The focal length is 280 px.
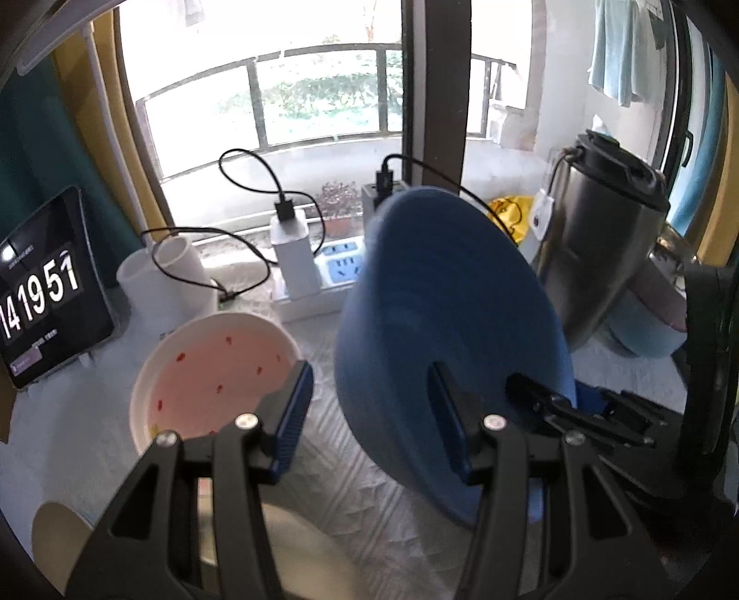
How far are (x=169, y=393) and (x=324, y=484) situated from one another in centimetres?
12.1

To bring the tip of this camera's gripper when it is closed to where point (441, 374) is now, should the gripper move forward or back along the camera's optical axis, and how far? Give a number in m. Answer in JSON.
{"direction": "back", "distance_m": 0.026}

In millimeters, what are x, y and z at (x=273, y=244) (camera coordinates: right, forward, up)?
(-67, 192, 38)

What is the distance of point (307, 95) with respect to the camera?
380 mm

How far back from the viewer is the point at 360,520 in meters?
0.130

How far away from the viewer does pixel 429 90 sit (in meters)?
0.271

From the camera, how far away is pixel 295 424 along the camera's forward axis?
0.283ft

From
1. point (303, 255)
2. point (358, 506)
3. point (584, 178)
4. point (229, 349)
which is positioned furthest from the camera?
point (303, 255)

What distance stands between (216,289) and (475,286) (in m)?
0.224

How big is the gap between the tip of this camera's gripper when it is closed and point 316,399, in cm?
8.0

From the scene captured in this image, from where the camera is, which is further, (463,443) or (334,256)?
(334,256)

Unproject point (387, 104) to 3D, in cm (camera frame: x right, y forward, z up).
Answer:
(3.2, 38.7, 31.9)

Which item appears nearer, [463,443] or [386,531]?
[463,443]

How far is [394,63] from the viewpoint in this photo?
0.323 m

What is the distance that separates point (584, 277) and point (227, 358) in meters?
0.257

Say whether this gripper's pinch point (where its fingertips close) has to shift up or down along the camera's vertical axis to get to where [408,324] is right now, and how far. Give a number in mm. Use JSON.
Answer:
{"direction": "up", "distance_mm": 20}

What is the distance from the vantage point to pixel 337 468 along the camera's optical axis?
0.507 feet

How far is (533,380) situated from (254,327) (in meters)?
0.175

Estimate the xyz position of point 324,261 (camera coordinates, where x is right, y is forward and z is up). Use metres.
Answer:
(-0.040, 0.259, 0.034)

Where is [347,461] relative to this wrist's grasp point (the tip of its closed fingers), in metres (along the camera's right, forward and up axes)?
(-0.013, 0.028, -0.070)

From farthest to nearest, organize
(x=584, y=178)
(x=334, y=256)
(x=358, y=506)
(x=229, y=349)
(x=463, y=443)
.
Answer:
(x=334, y=256)
(x=229, y=349)
(x=358, y=506)
(x=584, y=178)
(x=463, y=443)

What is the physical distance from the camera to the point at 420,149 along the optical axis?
0.334 metres

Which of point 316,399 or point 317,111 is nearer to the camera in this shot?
point 316,399

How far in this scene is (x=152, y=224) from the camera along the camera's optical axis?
23.7cm

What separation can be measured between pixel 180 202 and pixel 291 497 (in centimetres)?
50.0

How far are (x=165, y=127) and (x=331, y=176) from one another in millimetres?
329

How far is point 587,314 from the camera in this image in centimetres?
16.3
